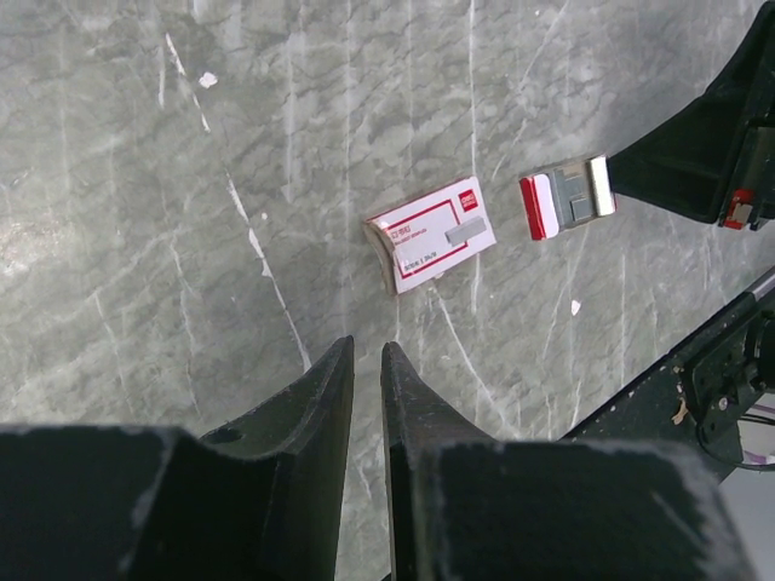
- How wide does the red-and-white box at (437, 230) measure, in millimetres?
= 39
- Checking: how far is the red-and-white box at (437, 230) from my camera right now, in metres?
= 0.240
